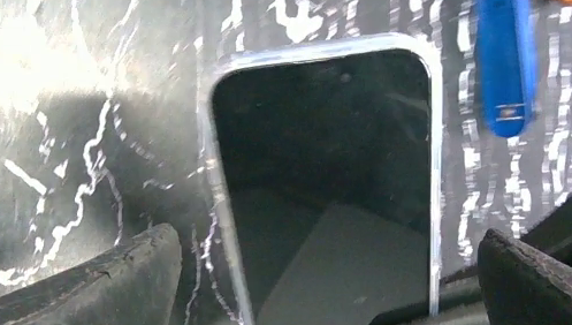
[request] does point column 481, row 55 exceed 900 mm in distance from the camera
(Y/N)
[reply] N
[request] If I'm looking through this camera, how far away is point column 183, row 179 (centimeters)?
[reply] I'd say 23.5 cm.
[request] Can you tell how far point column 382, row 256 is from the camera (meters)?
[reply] It's roughly 0.175 m from the lens.
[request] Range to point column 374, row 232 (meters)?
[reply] Estimated at 0.170 m.
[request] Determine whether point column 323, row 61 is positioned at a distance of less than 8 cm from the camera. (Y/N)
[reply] N
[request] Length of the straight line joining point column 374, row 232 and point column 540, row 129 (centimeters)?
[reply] Approximately 41.8 cm.
